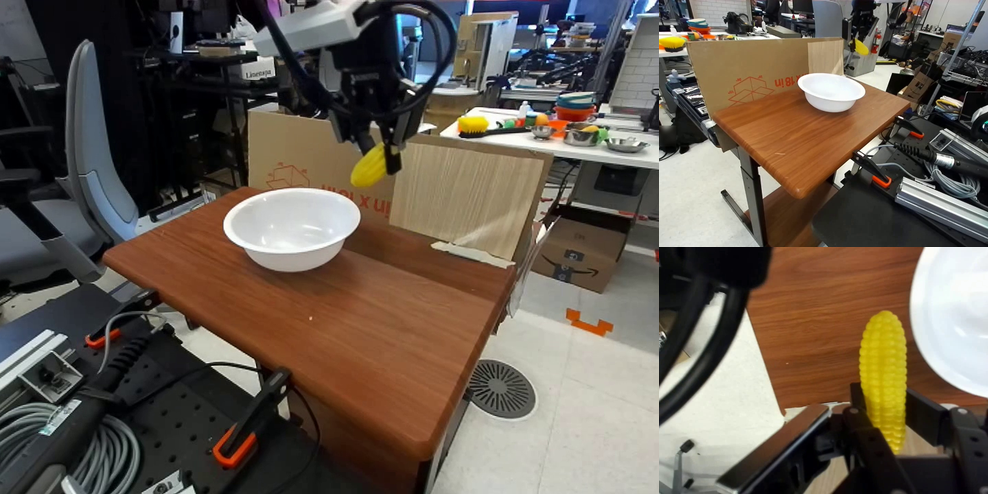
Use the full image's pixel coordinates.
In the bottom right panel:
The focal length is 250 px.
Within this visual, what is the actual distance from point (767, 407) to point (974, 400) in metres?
1.26

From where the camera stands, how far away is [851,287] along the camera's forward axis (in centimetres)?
30.2

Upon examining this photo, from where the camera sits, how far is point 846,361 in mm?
348

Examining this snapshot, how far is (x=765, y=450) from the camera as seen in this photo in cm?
9.8

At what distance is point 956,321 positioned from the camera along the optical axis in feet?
0.89

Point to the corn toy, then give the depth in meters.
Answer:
[882,353], 0.146 meters

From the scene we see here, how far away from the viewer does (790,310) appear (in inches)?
13.07

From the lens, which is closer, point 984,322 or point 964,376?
point 964,376

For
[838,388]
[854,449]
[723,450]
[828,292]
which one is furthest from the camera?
[723,450]

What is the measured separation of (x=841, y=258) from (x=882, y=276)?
5.2 centimetres

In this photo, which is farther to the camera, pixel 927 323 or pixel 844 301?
pixel 844 301

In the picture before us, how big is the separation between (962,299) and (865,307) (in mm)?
109

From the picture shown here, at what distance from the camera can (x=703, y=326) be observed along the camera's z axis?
1242 millimetres

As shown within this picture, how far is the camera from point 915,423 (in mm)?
138

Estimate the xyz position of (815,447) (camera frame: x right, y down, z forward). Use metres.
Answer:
(-0.004, 0.035, 0.115)

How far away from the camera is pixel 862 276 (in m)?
0.29

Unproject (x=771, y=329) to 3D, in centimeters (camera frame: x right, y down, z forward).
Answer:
(-7.0, -5.6, 34.9)

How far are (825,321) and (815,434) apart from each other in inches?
9.30
